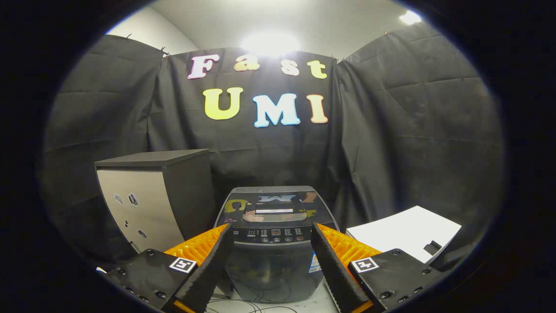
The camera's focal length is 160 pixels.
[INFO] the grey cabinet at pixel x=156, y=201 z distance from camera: 30 cm
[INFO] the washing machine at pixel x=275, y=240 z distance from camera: 38 cm
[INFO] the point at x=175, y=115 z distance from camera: 102 cm
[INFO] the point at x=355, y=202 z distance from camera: 105 cm
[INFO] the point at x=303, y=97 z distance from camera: 123 cm
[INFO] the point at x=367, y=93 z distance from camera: 100 cm
